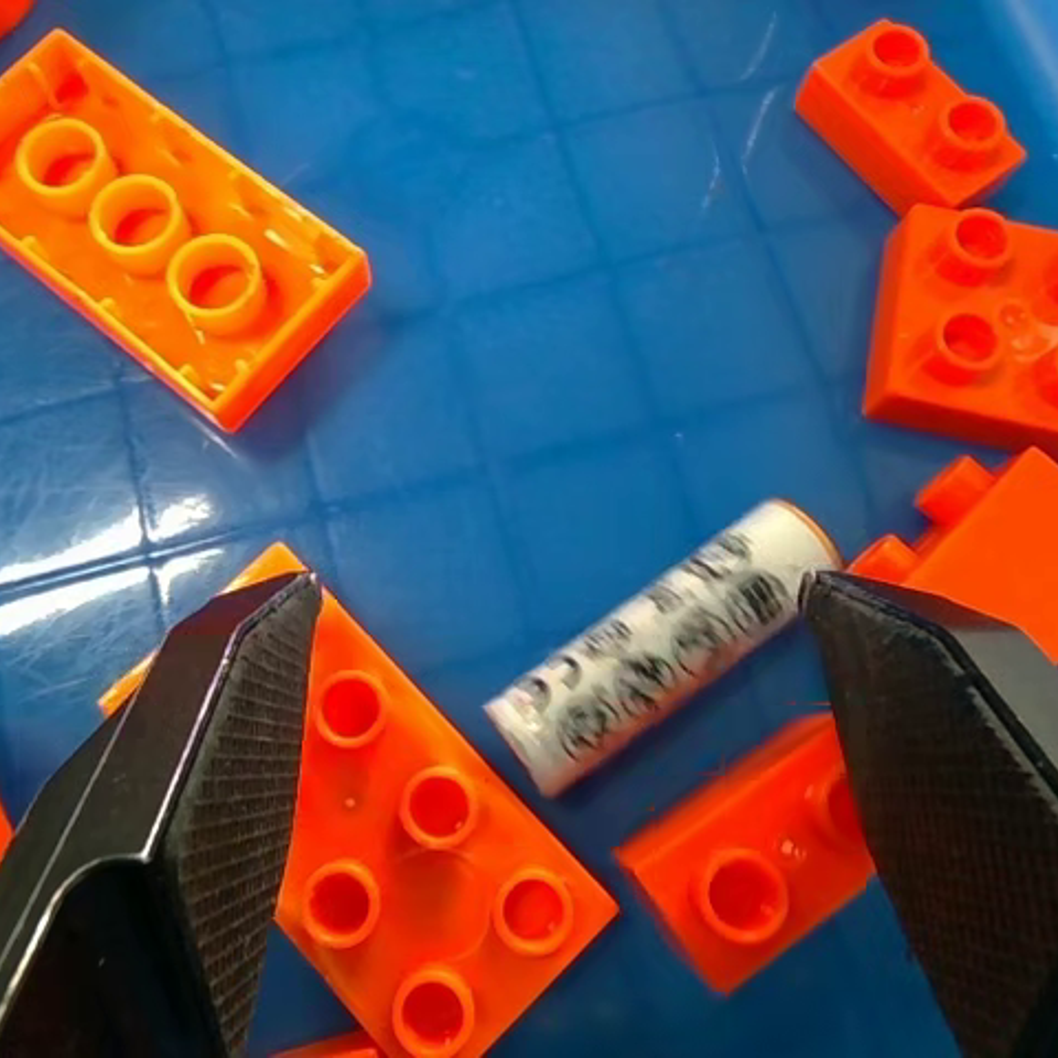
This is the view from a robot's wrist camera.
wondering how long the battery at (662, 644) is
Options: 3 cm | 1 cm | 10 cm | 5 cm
5 cm
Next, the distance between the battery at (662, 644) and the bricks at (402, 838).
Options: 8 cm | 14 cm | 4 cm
4 cm
